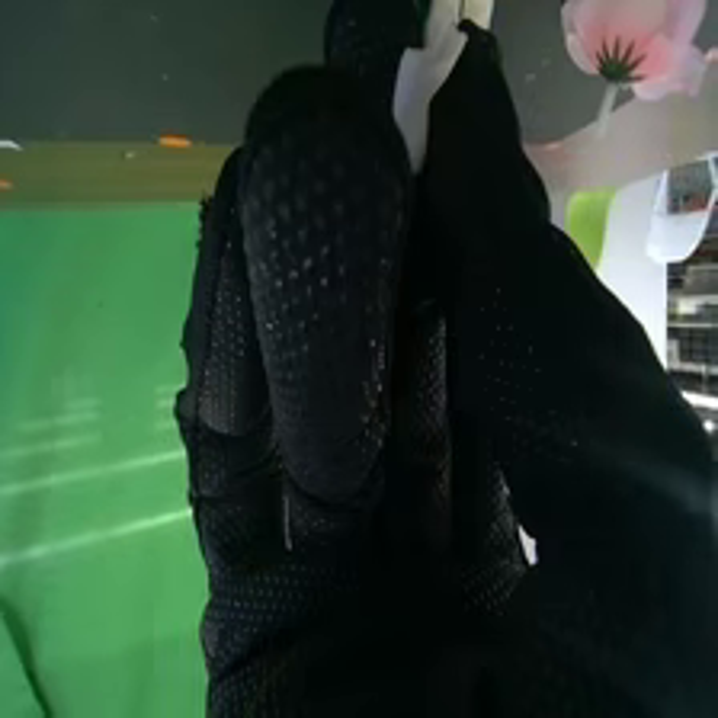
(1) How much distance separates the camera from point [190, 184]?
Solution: It's about 30.9 cm away.
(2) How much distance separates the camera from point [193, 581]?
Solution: It's about 121.0 cm away.
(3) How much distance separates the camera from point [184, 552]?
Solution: It's about 119.3 cm away.
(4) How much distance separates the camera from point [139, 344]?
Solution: It's about 111.1 cm away.
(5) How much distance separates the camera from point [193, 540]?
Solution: It's about 120.2 cm away.
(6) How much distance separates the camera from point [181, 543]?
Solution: It's about 118.8 cm away.
